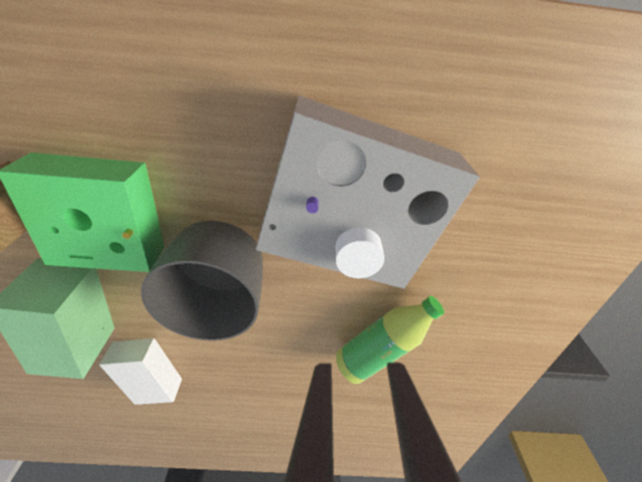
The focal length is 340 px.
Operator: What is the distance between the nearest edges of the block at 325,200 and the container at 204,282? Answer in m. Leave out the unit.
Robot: 0.02
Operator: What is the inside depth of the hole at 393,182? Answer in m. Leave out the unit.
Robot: 0.03
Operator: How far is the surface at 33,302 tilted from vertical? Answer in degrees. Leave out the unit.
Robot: 0
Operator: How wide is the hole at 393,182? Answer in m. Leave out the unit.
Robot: 0.02
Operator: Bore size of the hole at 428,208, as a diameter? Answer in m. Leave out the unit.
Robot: 0.04
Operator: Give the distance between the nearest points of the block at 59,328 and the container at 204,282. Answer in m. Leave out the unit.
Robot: 0.11
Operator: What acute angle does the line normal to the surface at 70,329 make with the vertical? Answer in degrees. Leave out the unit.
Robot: 90
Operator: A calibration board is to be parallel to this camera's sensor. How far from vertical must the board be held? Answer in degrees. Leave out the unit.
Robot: 53
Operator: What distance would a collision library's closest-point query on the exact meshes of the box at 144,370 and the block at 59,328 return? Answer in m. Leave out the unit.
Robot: 0.03
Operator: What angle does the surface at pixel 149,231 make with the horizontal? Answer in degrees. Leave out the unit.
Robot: 90
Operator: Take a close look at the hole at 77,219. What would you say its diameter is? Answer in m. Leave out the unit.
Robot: 0.03
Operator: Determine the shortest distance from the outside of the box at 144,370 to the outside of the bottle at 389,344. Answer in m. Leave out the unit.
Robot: 0.30
